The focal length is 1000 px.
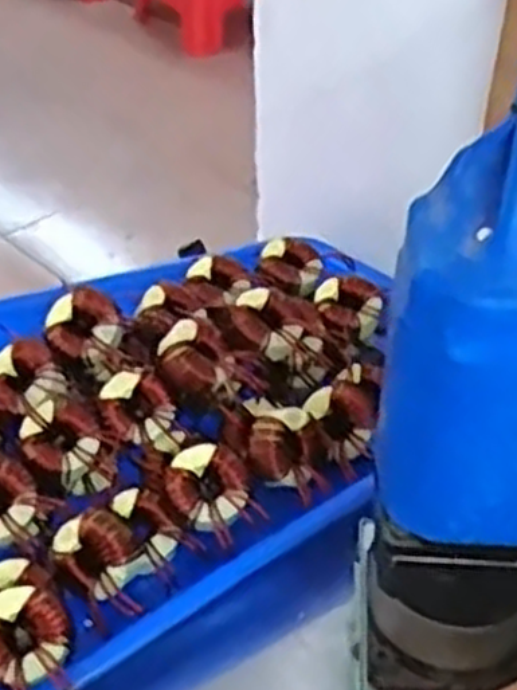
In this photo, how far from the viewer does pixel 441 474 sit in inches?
11.74

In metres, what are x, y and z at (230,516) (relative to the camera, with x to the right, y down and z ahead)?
(-0.013, 0.079, 0.468)

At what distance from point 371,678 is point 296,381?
0.234m

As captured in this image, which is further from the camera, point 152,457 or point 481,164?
point 152,457

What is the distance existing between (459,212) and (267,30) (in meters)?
0.429

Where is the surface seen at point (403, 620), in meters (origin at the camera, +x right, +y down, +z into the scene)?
(0.054, 0.102, 0.374)

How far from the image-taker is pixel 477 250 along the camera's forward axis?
0.257m

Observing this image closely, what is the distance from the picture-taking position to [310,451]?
49.9cm

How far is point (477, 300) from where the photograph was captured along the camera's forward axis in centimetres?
26.1

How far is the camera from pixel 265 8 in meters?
0.650

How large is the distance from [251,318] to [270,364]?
0.029 m

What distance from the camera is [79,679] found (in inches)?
16.36

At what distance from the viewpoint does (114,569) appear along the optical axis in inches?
17.66

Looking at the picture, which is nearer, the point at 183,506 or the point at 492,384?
the point at 492,384

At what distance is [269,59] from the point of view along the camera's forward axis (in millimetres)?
668

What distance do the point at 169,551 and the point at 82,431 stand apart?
2.94 inches

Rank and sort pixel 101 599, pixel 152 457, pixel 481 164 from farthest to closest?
pixel 152 457 → pixel 101 599 → pixel 481 164

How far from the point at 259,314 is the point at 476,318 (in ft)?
0.909

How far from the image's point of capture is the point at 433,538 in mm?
305

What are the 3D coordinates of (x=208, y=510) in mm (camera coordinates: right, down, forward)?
(-23, 77, 466)

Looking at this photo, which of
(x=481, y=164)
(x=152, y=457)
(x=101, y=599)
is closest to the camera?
(x=481, y=164)

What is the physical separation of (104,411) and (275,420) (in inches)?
3.58
